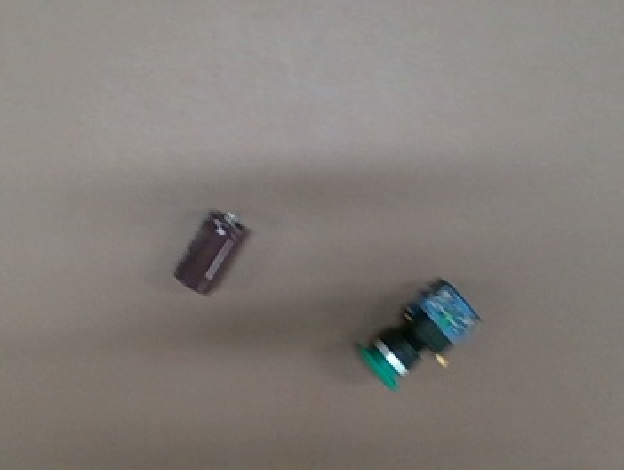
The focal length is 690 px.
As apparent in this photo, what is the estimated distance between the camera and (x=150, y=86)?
18.07 inches

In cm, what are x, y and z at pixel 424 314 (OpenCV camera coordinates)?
(7.4, 5.3, 46.3)

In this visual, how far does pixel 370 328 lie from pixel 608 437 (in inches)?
7.59

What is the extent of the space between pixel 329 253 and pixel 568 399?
0.202m

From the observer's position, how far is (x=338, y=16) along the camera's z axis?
0.457 m

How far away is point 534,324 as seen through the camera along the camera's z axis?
492mm

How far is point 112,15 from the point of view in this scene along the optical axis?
0.452 metres

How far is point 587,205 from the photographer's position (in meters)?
0.481

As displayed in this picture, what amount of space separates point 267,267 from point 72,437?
0.638 feet

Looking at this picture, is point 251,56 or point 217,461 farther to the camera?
point 217,461

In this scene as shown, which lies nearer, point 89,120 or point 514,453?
point 89,120

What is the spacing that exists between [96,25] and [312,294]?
23.2 cm

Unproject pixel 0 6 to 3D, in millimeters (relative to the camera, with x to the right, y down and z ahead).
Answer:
(-207, -152, 448)

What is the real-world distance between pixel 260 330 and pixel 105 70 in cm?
20.7

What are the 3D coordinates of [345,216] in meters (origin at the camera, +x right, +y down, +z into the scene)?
(0.022, -0.012, 0.476)

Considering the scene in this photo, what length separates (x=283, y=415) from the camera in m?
0.496

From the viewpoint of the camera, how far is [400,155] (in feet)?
1.547

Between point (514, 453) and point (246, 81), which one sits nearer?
point (246, 81)

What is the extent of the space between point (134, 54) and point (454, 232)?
0.811 ft

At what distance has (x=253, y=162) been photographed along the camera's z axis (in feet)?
1.538

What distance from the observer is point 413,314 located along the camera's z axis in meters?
0.467
